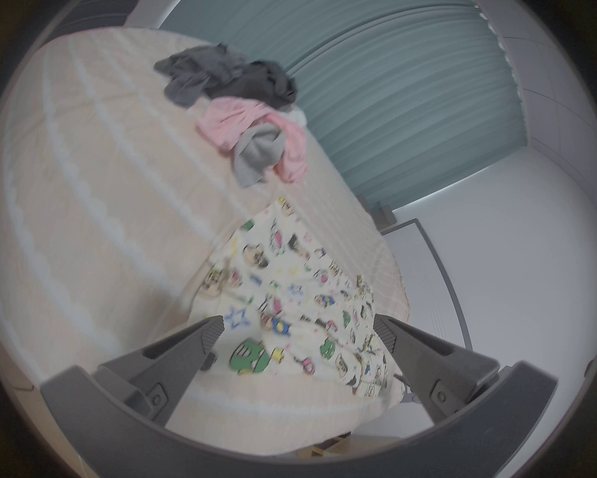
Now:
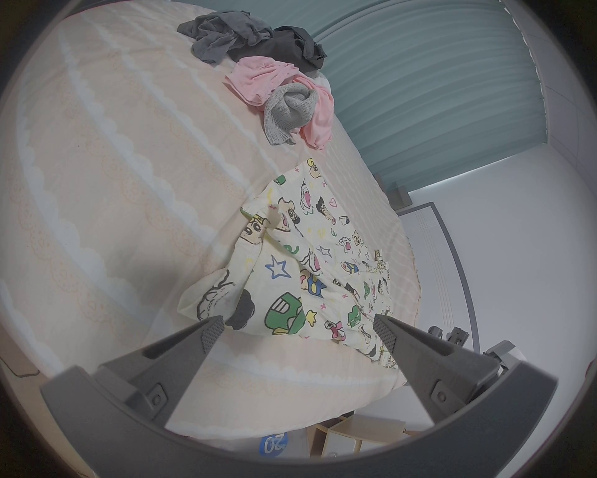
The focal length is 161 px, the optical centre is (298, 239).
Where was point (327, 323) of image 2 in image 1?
[295, 359]
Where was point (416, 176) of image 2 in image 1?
[399, 194]
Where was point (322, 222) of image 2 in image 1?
[294, 259]
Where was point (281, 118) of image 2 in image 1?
[251, 159]
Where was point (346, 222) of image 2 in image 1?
[322, 254]
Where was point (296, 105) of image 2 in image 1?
[264, 147]
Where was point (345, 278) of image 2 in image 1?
[318, 313]
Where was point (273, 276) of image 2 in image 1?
[233, 325]
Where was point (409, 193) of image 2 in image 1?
[393, 211]
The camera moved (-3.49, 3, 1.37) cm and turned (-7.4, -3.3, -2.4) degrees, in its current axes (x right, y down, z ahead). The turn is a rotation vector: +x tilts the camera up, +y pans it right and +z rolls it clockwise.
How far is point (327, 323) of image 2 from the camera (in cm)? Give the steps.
Same point in image 1: (295, 359)
Lens distortion: too large to triangulate
Depth: about 21.0 cm
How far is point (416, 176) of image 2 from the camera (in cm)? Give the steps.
Same point in image 1: (399, 194)
Lens distortion: too large to triangulate
Depth: about 141.0 cm
